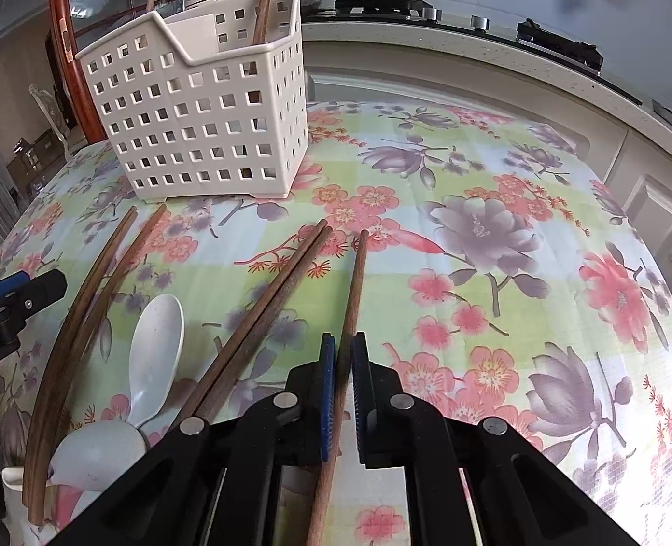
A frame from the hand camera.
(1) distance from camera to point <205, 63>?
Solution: 4.8 in.
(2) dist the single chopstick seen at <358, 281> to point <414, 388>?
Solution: 2.4 in.
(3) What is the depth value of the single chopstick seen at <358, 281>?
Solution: 6.0 in.
